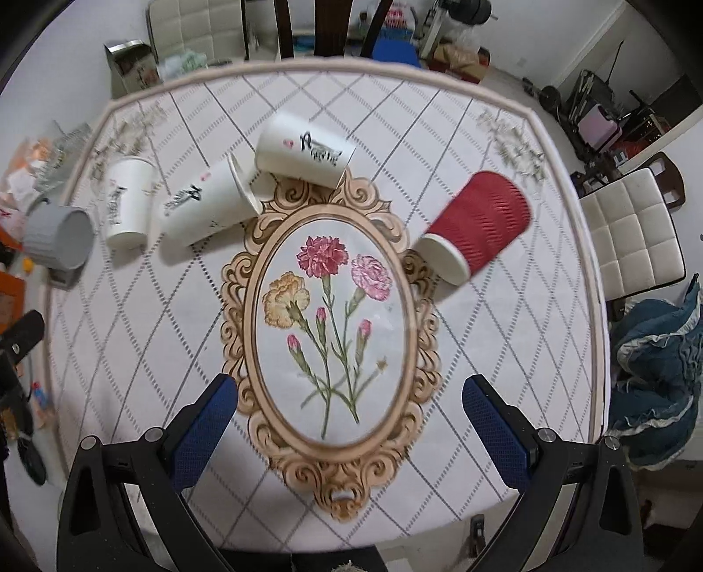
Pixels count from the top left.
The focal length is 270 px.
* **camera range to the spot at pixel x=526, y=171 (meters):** 0.339
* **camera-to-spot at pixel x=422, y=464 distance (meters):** 0.239
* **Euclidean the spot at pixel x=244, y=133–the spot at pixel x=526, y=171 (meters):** 0.427
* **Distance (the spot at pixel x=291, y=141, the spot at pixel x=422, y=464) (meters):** 0.345
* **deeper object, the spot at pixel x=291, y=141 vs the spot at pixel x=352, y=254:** spot at pixel x=352, y=254
